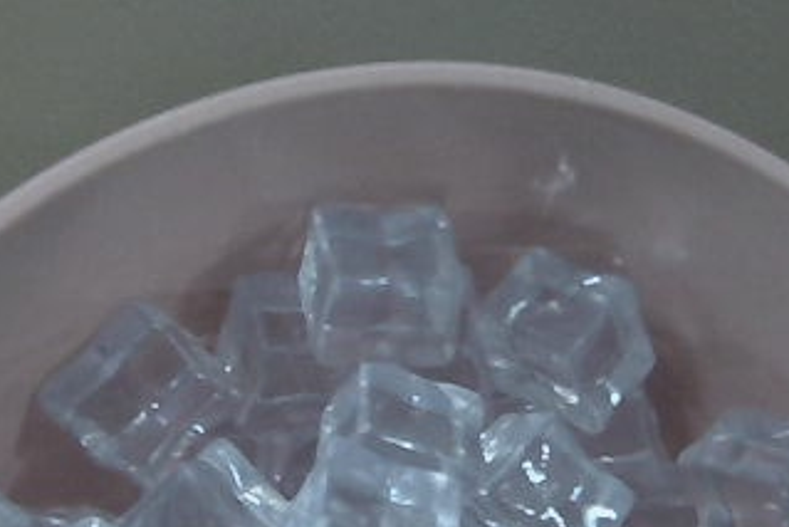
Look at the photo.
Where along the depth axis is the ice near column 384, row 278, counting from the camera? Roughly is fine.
The camera is 19cm from the ice near column 384, row 278.
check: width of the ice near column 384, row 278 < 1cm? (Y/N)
N.
